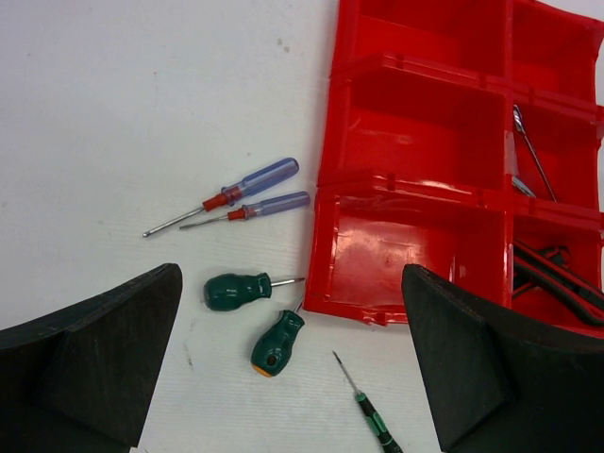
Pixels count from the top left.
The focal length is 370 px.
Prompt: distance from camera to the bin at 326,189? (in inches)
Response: Roughly 14 inches.

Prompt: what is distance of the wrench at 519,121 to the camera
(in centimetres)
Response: Estimated at 37 centimetres.

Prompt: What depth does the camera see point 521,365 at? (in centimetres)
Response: Roughly 7 centimetres from the viewpoint.

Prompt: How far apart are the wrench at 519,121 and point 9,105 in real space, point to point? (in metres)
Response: 0.49 metres or so.

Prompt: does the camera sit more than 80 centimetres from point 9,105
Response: no

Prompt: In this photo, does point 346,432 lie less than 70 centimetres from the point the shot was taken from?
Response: yes

